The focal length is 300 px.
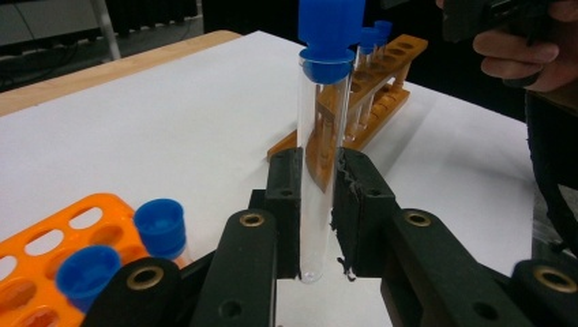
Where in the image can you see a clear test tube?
(314,169)

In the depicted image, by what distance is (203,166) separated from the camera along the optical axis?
0.952 feet

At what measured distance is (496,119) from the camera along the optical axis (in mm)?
421

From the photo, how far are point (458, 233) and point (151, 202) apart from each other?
255 mm

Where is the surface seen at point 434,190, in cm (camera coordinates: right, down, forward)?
(14.6, 2.6, 29.7)

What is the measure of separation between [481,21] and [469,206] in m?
0.182

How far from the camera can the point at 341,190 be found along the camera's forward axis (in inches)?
3.53

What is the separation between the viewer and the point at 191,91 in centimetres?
39.4

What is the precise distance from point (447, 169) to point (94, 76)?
1.629 feet

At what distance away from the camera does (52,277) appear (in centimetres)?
15.3

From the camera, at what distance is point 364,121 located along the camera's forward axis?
32.9cm

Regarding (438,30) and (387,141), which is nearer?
(387,141)

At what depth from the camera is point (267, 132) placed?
0.343 m

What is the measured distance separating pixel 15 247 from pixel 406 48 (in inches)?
16.09

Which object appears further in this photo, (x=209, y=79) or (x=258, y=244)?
(x=209, y=79)

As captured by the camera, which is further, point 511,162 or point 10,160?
point 511,162

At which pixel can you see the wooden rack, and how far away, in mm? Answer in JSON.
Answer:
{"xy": [381, 102], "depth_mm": 391}

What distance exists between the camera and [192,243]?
0.226 metres

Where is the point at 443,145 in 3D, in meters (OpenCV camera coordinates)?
(0.188, -0.023, 0.359)
